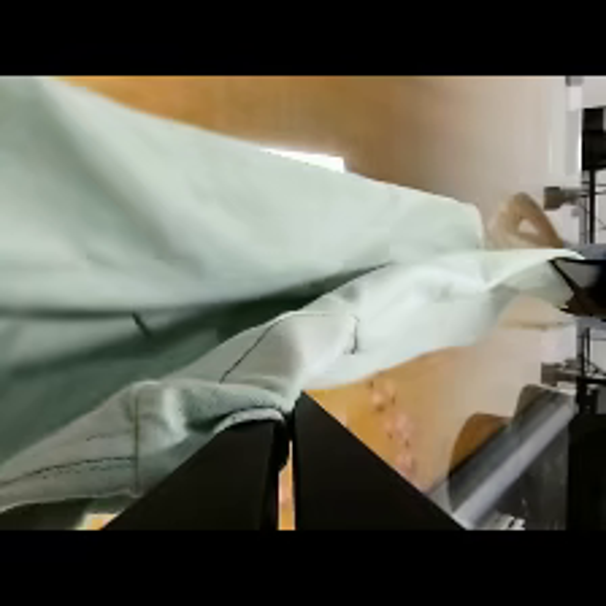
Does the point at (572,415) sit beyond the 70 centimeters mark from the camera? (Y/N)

Y

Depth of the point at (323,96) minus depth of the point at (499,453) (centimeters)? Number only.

-40.0

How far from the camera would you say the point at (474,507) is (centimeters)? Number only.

80.8

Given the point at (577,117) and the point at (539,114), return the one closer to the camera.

point at (539,114)

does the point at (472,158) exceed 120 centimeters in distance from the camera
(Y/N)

N

